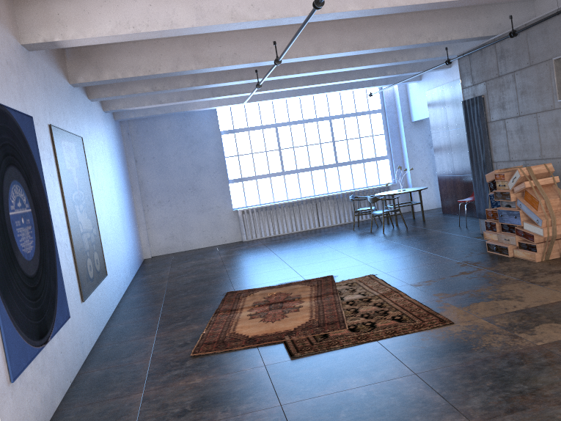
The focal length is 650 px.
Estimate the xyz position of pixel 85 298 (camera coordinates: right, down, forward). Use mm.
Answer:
(-2342, 1059, 8102)

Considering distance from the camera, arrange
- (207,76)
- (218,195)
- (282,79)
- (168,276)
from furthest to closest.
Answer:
(218,195)
(282,79)
(168,276)
(207,76)

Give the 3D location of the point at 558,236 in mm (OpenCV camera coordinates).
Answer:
(3810, 358, 8610)

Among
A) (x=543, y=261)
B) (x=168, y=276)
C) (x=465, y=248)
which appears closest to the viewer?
(x=543, y=261)

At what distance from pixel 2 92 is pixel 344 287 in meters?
4.91

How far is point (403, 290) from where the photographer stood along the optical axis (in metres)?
8.24

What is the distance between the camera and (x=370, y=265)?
413 inches

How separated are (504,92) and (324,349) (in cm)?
607

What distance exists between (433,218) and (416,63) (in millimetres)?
3793

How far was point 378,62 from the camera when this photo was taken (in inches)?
485

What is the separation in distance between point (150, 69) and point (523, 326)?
22.0 ft

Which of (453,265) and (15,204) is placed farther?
(453,265)

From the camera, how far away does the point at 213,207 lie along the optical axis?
17568 mm

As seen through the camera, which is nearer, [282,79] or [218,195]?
[282,79]

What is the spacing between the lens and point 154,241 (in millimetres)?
17394

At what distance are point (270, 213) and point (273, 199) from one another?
1.64 feet

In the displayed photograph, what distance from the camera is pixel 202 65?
397 inches

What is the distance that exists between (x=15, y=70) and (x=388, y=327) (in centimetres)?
448

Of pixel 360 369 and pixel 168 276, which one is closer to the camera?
pixel 360 369

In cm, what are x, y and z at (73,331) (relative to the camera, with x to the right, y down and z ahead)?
(-220, 130, 718)

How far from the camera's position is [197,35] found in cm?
1005

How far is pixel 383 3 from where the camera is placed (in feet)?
24.7

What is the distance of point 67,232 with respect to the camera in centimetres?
781
